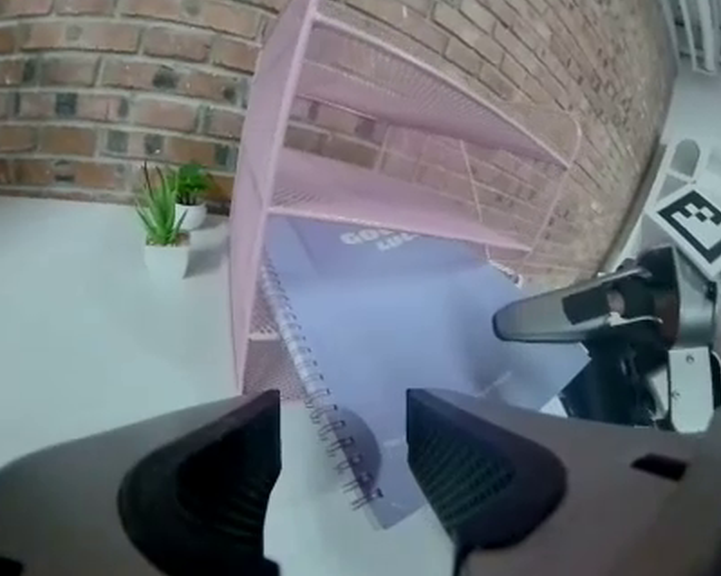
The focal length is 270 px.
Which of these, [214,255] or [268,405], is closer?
[268,405]

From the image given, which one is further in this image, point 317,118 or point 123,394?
point 317,118

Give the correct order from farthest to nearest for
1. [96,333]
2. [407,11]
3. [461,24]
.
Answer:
[461,24], [407,11], [96,333]

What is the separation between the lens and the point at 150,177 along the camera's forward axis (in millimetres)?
372

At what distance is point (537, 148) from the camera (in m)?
0.17

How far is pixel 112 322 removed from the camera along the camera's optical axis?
204 mm

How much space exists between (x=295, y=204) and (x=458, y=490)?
12.6cm

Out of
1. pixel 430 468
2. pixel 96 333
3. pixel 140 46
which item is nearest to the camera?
pixel 430 468

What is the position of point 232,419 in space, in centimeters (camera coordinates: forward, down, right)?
(6.4, 3.5, -3.3)

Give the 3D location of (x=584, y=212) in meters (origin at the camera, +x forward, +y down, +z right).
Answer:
(1.140, -0.355, 1.138)

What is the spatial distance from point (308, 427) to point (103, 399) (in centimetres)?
16.1

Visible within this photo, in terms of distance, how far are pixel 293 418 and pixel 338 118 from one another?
0.49 m

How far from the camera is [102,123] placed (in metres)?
0.28

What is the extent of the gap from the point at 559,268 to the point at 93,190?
1842 mm

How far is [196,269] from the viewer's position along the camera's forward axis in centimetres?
30.4

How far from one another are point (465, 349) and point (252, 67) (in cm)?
50.0

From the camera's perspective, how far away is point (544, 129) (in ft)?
2.29

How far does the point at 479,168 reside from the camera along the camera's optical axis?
0.68 m

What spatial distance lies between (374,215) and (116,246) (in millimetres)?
360

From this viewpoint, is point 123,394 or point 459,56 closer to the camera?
point 123,394

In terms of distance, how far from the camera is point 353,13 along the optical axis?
0.34m

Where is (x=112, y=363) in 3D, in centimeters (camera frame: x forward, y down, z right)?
(17.6, 6.9, -20.4)

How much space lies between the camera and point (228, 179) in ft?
1.43
